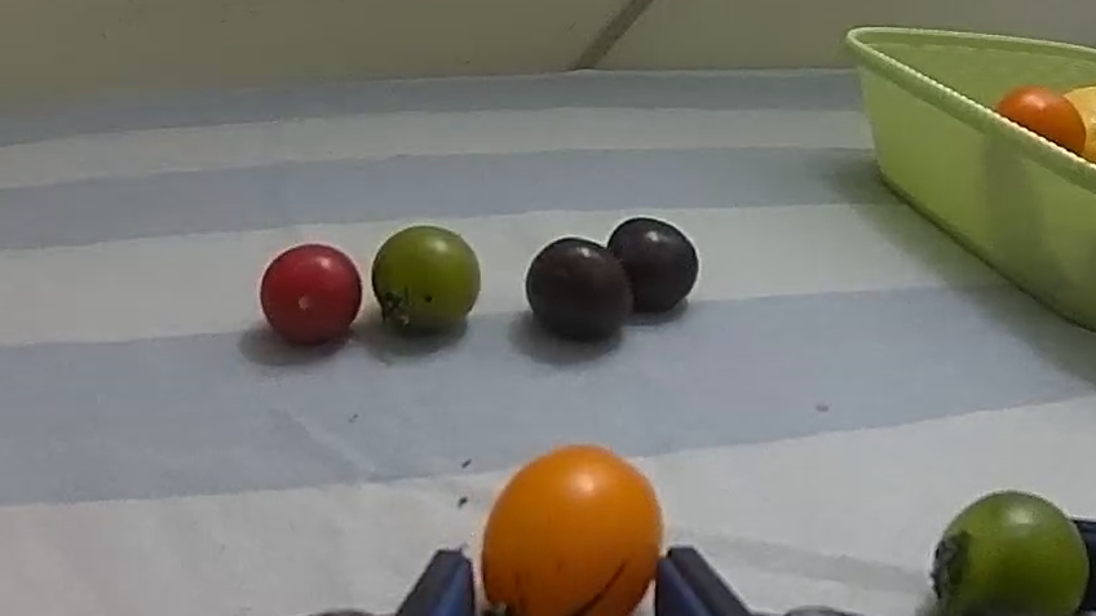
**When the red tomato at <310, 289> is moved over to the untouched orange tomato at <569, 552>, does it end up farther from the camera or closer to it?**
Closer

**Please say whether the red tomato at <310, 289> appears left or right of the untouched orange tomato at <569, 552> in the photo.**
Left

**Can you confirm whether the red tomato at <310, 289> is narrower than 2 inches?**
Yes

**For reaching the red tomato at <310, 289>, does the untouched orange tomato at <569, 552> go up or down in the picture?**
Up

